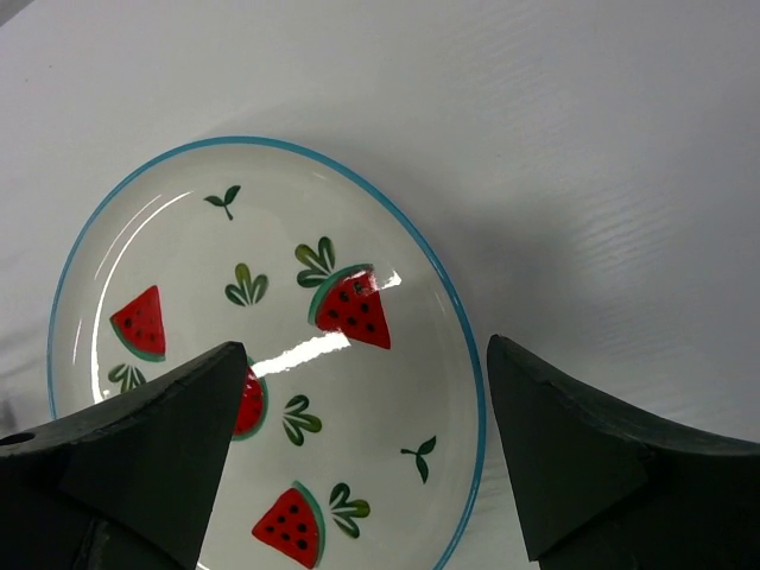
By my estimate, the watermelon plate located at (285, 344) is 193 mm from the camera.
Centering the tool tip on the watermelon plate calls for a sideways translation of 34 mm left.
